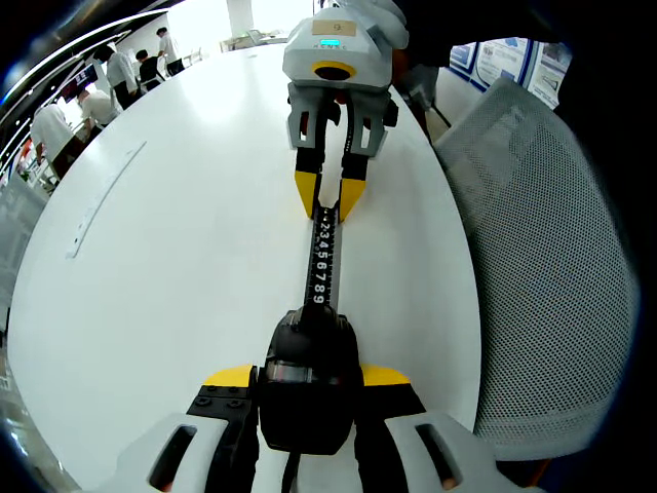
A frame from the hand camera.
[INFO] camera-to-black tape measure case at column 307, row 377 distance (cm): 7.6
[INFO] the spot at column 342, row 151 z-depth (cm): 26.3
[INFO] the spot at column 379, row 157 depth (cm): 25.9
